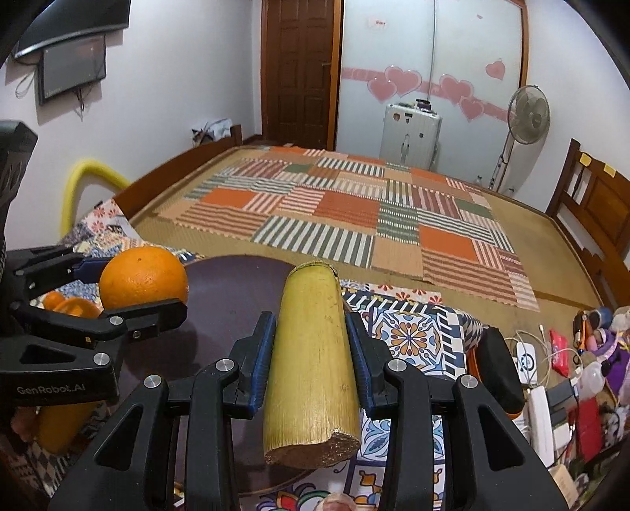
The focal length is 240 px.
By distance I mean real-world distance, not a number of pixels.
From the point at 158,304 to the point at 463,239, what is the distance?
747 mm

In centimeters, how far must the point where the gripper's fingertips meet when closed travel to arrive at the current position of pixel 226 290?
9.9

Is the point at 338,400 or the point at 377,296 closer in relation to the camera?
the point at 338,400

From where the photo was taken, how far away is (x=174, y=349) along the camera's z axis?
15.7 centimetres

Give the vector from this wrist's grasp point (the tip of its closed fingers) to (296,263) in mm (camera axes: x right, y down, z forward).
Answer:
(-26, -30, 396)

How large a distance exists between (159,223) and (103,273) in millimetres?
636

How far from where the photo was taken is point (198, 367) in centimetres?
15.0

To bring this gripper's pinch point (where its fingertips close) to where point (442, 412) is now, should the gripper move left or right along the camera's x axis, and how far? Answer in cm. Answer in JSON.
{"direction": "right", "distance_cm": 4.5}

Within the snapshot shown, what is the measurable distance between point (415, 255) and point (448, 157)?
62.18 inches

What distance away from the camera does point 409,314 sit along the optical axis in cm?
20.2

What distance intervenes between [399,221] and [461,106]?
1528 millimetres

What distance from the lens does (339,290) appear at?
132 millimetres

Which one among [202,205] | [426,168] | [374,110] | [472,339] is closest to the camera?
[472,339]

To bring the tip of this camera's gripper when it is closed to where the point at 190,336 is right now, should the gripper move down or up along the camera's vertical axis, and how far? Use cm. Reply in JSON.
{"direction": "down", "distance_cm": 2.2}

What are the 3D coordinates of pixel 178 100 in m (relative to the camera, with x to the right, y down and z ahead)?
(-0.928, -1.156, 1.280)

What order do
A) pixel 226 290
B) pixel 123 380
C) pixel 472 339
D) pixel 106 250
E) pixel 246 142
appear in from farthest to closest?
pixel 246 142
pixel 106 250
pixel 472 339
pixel 226 290
pixel 123 380

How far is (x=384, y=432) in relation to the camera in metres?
0.127

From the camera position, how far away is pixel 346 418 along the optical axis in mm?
65

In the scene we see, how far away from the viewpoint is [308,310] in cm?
10.9

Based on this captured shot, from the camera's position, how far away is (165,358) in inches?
5.90

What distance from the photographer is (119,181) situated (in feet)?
3.393

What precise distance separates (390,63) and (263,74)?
1432 mm

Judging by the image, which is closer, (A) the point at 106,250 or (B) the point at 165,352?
(B) the point at 165,352

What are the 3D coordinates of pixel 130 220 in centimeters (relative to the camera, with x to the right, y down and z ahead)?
(-59.2, -13.4, 64.9)

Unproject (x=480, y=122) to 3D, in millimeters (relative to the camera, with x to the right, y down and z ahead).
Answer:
(1335, -1072, 1304)

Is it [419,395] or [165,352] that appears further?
[165,352]

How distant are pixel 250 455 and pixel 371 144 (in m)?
2.042
